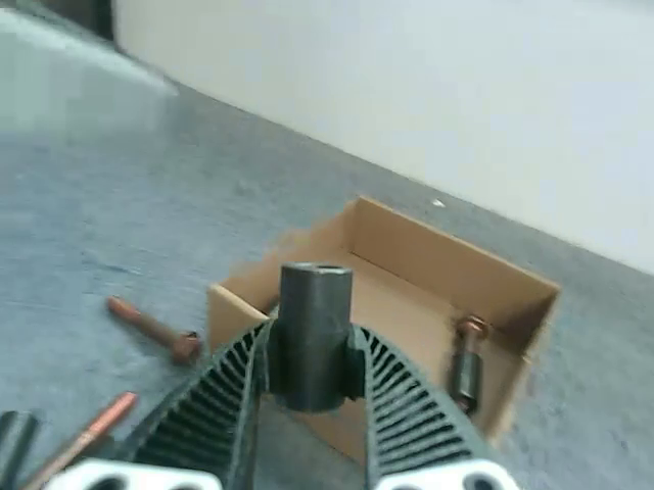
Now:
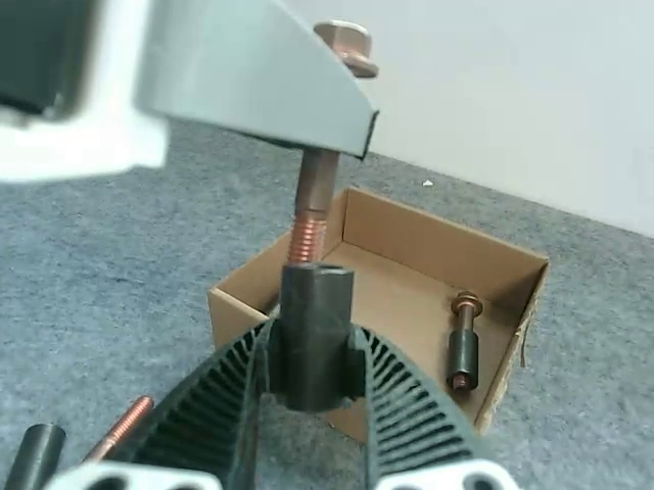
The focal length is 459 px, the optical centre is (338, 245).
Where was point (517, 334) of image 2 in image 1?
[523, 359]
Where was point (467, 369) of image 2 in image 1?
[470, 392]
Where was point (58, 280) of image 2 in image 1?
[53, 265]
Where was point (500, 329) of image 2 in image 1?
[505, 354]
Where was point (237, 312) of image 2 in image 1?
[237, 311]
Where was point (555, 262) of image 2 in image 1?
[563, 293]
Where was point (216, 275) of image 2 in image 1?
[216, 273]
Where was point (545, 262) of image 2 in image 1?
[555, 290]
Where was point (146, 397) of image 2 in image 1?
[131, 393]
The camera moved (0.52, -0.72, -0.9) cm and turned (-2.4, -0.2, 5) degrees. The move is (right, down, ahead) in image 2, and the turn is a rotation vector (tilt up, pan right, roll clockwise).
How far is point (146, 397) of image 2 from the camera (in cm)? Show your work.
Same point in image 1: (131, 393)
Lens distortion: small
Without the rotation = (131, 393) rotated by (2.4, 0.2, -5) degrees = (148, 389)
Disparity in y = 389 - 397 = -8 px, too small to triangulate
Estimated depth ≈ 25.3 cm
